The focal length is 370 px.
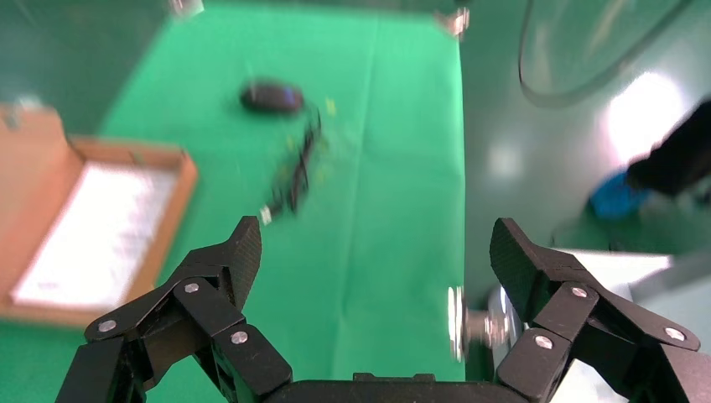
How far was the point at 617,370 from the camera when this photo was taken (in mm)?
99

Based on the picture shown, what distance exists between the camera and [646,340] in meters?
0.09

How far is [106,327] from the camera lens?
91 millimetres
